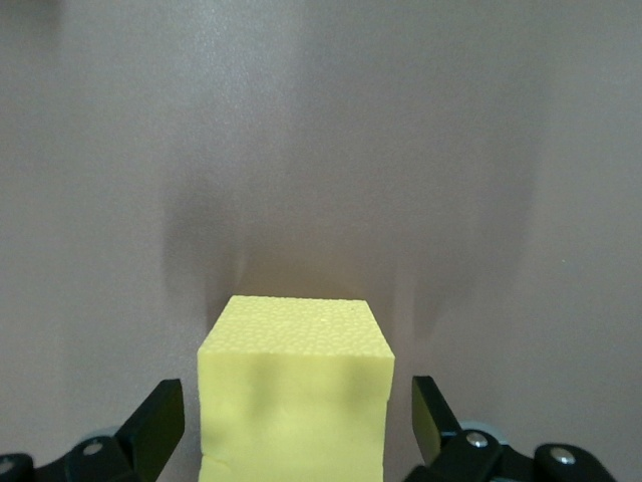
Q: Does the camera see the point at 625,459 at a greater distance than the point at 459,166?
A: Yes.
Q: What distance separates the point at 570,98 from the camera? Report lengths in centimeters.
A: 16.8
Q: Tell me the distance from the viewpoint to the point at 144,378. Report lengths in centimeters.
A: 17.5
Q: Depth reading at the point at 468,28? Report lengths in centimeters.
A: 16.1
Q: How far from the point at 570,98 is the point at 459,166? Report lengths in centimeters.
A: 5.6
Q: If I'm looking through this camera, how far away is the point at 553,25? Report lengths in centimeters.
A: 16.2
